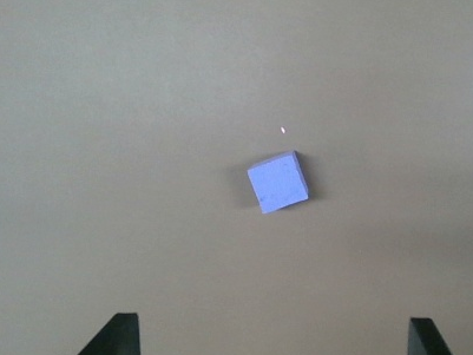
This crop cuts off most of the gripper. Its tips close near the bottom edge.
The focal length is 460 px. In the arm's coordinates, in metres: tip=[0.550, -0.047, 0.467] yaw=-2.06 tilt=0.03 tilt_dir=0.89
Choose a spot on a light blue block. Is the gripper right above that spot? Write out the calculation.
Light blue block: pixel (277, 179)
Where the gripper would land: (304, 189)
Offset right in the picture ≈ -0.033 m
Offset up in the picture ≈ 0.013 m
Picture right, in the arm's axes = (cos(yaw), sin(yaw)) = (cos(-2.06), sin(-2.06)) = (-0.470, -0.883)
Picture up, in the arm's axes = (-sin(yaw), cos(yaw)) = (0.883, -0.470)
Move = offset right × picture right + offset up × picture up = -0.033 × (-0.470, -0.883) + 0.013 × (0.883, -0.470) = (0.027, 0.023) m
New position = tip + move = (0.550, -0.047) + (0.027, 0.023) = (0.577, -0.024) m
Distance to move = √(0.027² + 0.023²) = 0.035 m
Lined up (within 0.02 m)? 0.035 ≥ 0.02, so no
